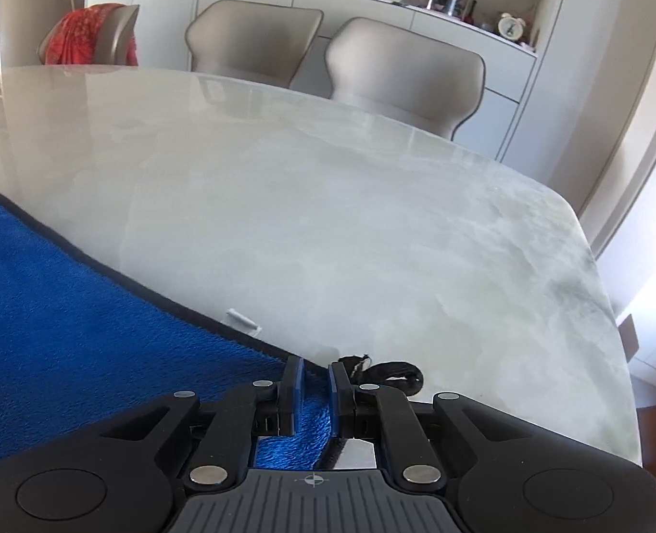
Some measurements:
Out of the spot at pixel x=509, y=95 and the spot at pixel x=430, y=300, closest to the camera is the spot at pixel x=430, y=300.
Comparing how far the spot at pixel x=112, y=119 and the spot at pixel x=460, y=311 are from the camera, the farther is the spot at pixel x=112, y=119.
The z-distance from the camera to the spot at pixel x=565, y=155 is 100.5 centimeters.
In this image, the depth of the spot at pixel x=107, y=90 is roughly 43.9 centimeters.
The range from the camera to the spot at pixel x=433, y=129 is 95.7 centimeters.
